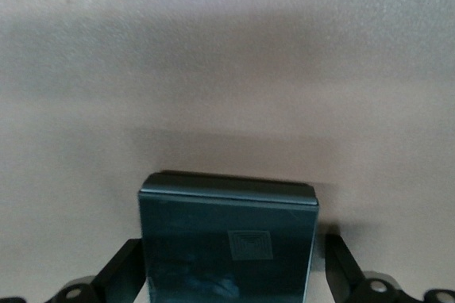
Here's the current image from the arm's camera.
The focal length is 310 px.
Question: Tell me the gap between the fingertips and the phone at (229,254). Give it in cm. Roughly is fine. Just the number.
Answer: 4

